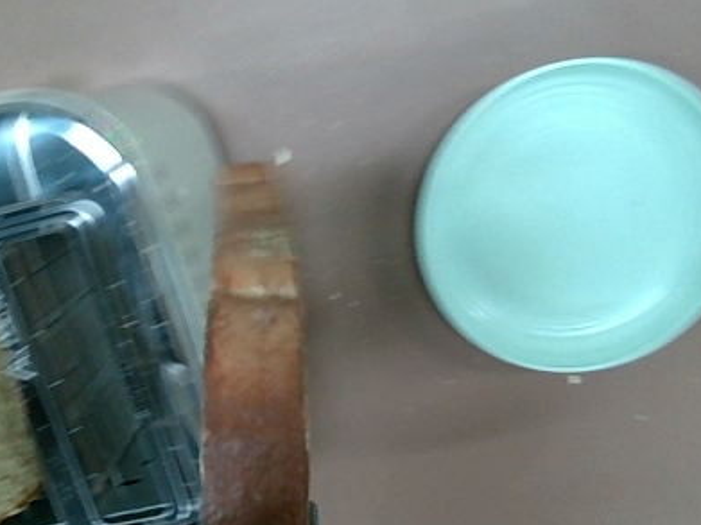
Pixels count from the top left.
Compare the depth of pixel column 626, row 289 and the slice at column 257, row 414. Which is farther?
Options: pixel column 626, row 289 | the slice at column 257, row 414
pixel column 626, row 289
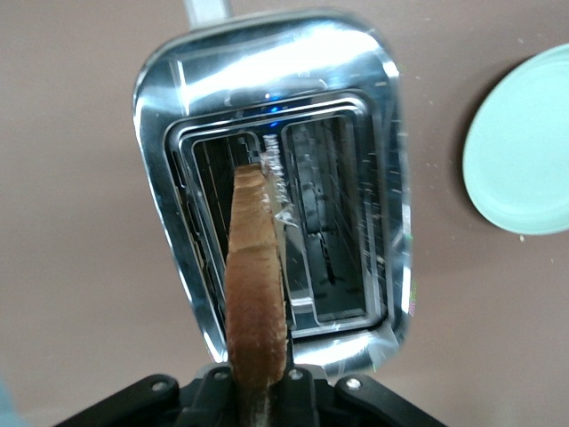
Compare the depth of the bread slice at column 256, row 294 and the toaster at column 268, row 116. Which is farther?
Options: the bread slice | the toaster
the toaster
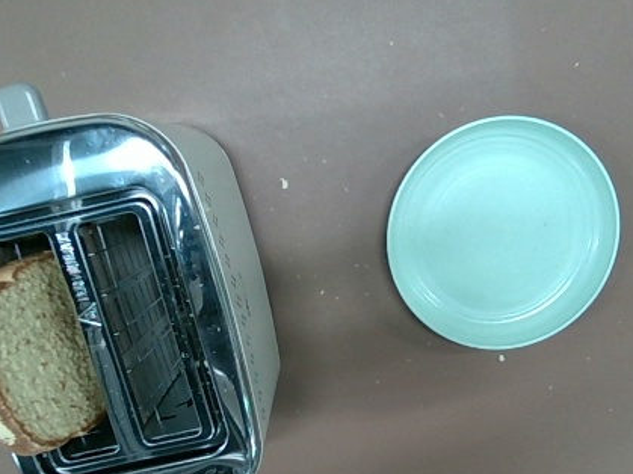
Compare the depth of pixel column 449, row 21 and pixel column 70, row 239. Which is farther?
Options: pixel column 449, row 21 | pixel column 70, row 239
pixel column 449, row 21
